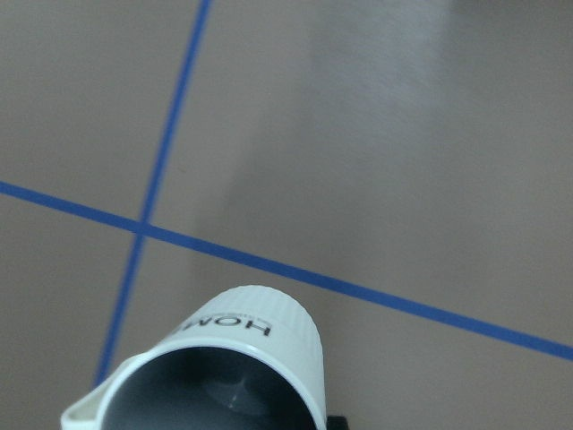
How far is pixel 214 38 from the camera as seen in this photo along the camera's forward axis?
0.36 metres

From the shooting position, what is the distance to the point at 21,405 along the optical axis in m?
0.35

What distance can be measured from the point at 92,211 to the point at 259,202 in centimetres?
14.6

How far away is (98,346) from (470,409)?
0.30m

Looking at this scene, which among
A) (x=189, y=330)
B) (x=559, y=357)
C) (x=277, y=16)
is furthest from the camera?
(x=277, y=16)

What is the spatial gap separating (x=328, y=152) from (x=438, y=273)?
0.13 metres

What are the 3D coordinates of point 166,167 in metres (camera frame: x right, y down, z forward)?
(-0.105, -0.039, 0.357)

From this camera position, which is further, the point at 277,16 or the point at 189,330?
the point at 277,16

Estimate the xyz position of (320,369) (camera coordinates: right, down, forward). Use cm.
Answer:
(1.2, 5.8, 15.3)

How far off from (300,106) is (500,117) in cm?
16.2

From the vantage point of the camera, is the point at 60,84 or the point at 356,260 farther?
the point at 60,84

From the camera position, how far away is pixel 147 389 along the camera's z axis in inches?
6.41

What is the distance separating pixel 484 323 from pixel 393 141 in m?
0.16

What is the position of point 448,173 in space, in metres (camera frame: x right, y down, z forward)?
(0.130, -0.033, 0.334)

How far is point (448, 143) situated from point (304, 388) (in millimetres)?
268

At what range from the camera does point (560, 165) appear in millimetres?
326

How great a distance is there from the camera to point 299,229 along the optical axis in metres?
0.34

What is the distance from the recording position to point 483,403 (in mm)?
317

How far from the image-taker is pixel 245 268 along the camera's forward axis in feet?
1.13

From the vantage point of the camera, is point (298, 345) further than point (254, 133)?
No

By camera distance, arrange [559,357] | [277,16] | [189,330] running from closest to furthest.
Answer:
[189,330] < [559,357] < [277,16]

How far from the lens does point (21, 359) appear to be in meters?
0.35

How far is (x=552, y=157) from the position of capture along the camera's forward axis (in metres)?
0.33
